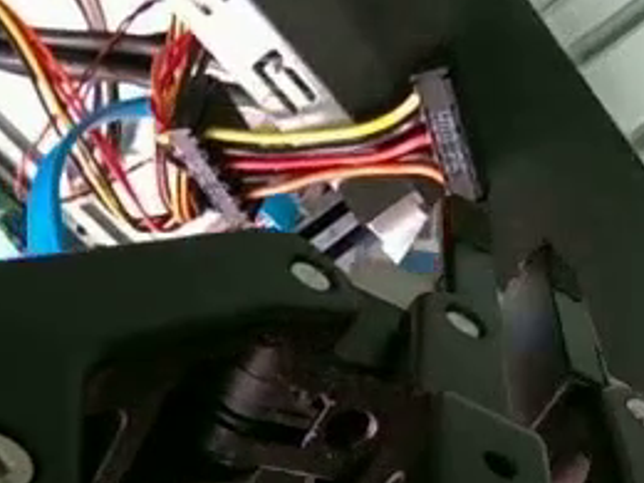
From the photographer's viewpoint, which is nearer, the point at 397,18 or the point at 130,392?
the point at 130,392

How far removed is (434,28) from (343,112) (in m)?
0.023

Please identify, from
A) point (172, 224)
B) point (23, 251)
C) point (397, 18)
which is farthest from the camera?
point (23, 251)

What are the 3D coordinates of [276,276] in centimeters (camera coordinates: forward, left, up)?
(11.1, 0.5, -0.4)

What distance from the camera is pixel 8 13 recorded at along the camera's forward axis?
11.12 inches

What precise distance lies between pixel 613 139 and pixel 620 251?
23 millimetres

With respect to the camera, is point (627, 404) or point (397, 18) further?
point (397, 18)

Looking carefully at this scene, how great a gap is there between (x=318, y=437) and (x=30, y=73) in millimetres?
199

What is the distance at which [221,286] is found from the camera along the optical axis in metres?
0.105

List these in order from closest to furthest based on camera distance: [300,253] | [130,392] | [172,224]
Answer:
[130,392], [300,253], [172,224]

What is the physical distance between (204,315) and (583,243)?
0.103 m

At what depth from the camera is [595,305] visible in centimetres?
18.7

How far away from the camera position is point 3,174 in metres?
0.366

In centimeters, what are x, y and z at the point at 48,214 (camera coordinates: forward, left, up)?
(18.3, 4.9, 0.4)

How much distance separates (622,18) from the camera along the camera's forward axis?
1.105ft

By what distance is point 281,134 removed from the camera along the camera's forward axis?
17.6cm

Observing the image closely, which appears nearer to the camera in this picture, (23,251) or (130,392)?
(130,392)

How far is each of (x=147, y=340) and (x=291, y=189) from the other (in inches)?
3.61

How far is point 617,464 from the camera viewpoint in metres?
0.108

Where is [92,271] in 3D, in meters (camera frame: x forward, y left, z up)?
(0.098, 0.022, -0.003)

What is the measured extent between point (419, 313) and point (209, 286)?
0.092ft

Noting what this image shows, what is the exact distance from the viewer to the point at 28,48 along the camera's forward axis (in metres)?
0.281

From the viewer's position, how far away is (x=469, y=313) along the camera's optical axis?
0.404 feet
